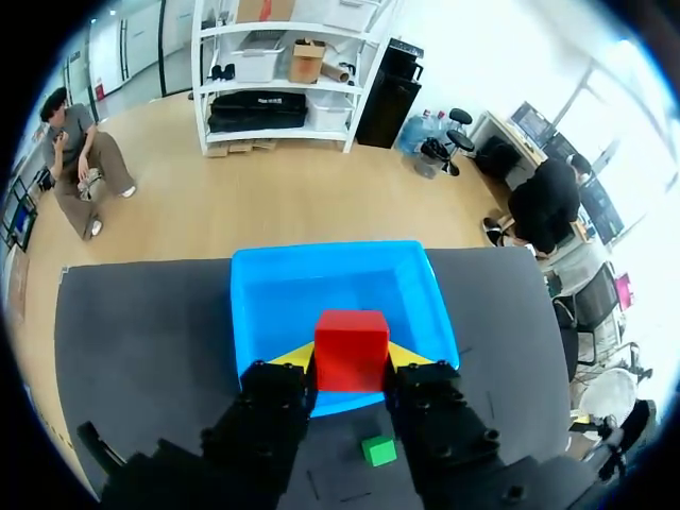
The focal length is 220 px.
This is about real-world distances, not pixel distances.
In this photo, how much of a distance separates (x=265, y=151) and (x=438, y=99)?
5.152 feet

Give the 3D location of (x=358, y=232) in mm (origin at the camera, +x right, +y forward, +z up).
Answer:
(48, 1290, 160)

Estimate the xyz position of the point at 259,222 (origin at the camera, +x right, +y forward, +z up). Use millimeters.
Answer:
(-497, 1148, 205)

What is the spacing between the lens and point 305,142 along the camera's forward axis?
1.563 m

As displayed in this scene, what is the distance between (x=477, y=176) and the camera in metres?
2.135

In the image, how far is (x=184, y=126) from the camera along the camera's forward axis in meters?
1.363

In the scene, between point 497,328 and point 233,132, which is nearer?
point 497,328

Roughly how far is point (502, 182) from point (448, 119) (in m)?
1.277

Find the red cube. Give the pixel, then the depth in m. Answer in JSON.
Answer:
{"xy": [351, 344], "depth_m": 0.092}

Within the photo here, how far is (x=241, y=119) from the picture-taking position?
1153mm

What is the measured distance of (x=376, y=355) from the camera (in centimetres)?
9.2

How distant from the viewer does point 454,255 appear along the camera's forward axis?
38.7cm

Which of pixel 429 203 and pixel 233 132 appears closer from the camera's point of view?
pixel 233 132

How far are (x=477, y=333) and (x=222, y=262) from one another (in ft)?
1.356

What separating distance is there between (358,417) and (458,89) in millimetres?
2351

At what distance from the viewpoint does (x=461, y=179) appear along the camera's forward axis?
6.466 ft

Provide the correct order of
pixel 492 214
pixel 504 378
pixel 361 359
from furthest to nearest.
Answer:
1. pixel 492 214
2. pixel 504 378
3. pixel 361 359

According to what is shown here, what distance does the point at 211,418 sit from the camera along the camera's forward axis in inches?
6.82
